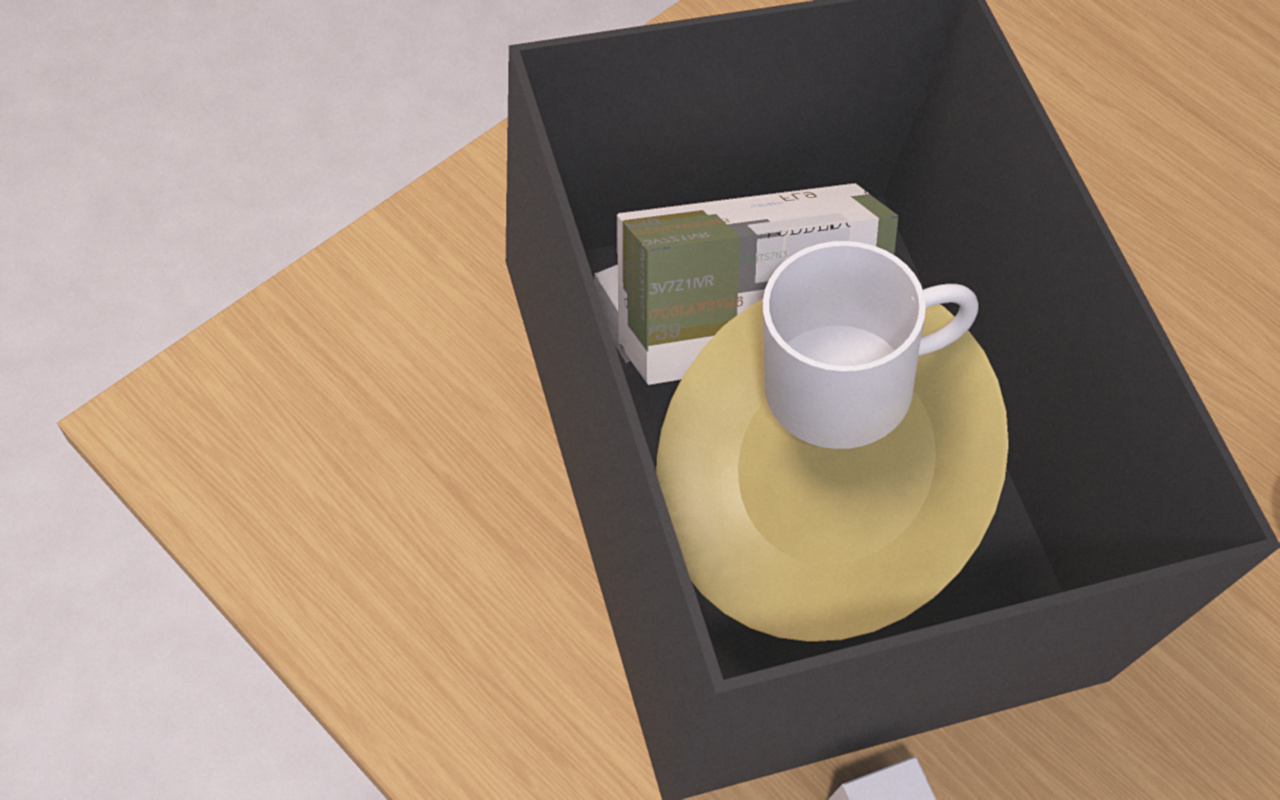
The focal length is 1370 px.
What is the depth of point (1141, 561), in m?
0.803
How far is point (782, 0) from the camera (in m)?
1.145
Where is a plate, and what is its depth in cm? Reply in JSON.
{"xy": [824, 508], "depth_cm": 82.1}
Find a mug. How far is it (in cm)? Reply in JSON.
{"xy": [849, 327], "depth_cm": 82.1}
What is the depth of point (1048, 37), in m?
1.153
